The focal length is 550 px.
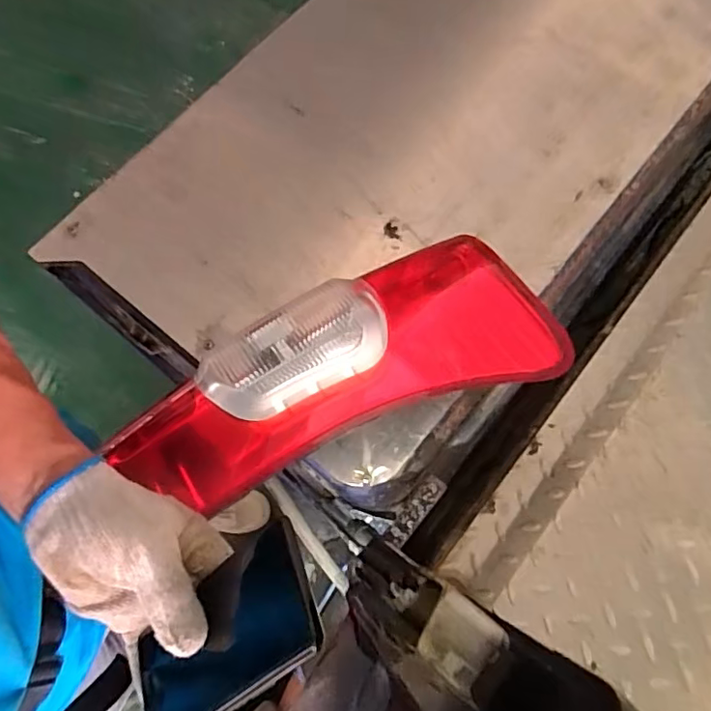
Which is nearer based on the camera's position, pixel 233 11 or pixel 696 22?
pixel 696 22

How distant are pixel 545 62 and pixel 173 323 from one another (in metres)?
0.567

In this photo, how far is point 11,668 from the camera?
1.122 feet

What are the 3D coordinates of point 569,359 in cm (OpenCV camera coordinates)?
(17.2, 0.3, 44.4)

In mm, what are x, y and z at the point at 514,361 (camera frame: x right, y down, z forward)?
(128, 5, 447)

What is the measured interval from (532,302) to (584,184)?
263 mm

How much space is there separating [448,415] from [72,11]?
6.119ft

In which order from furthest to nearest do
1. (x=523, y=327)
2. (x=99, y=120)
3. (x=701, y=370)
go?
(x=99, y=120)
(x=701, y=370)
(x=523, y=327)

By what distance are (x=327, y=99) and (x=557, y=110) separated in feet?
0.948

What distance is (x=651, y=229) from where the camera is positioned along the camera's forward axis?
2.384 feet

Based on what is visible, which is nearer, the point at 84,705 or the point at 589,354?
the point at 84,705

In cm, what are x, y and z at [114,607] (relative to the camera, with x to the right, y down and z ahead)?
(-15.0, 15.7, 34.5)

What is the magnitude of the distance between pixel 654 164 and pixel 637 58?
21.0 centimetres

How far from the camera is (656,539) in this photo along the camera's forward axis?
0.528 m

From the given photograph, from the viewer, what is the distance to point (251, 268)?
0.626 m

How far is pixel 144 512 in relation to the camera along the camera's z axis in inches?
13.31

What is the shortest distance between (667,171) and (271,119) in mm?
505

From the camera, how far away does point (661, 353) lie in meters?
0.588

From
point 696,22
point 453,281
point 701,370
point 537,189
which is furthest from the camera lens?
point 696,22

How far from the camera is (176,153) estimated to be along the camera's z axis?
0.677m

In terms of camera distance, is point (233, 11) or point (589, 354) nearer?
point (589, 354)

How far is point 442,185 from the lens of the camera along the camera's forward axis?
654mm

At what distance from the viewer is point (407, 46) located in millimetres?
678
